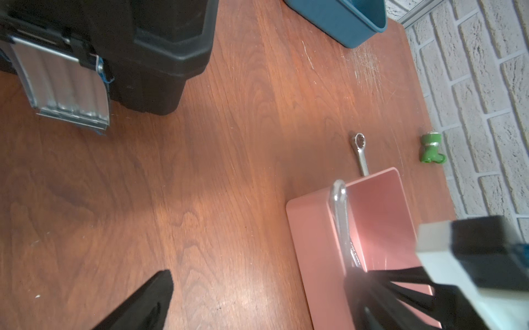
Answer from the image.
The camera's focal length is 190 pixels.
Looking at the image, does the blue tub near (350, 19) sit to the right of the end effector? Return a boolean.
true
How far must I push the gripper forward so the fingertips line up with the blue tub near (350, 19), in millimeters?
about 355 mm
